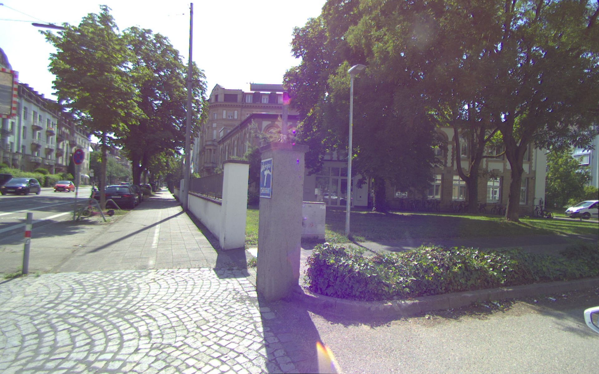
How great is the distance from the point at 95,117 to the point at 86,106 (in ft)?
6.91

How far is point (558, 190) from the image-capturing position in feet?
124

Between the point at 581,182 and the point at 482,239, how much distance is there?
1903 inches

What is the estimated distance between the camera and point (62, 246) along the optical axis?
22.8ft

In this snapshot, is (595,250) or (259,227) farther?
(595,250)

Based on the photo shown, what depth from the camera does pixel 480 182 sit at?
26902mm

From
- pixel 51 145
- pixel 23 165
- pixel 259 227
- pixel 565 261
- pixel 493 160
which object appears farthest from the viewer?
pixel 51 145

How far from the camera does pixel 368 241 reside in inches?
320

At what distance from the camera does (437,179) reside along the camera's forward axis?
28.0 metres

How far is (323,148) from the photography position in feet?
73.9

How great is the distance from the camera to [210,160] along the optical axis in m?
55.2

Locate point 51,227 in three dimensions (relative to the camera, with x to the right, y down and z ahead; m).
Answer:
(-7.96, 1.16, 9.78)

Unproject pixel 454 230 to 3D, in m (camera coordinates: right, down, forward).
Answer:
(5.23, 1.35, 10.53)

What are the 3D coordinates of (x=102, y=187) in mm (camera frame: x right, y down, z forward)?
(-9415, -86, 14491)

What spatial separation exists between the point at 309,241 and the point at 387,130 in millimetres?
6155

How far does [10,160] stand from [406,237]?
64.5 m

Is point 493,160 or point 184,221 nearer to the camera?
point 184,221

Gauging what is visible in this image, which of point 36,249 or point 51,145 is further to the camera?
point 51,145

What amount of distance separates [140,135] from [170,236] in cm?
2333

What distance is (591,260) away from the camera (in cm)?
574

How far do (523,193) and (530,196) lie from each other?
58cm

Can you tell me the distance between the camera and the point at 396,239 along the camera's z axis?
8799 mm

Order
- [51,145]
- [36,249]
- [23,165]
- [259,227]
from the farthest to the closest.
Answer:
[51,145] → [23,165] → [36,249] → [259,227]
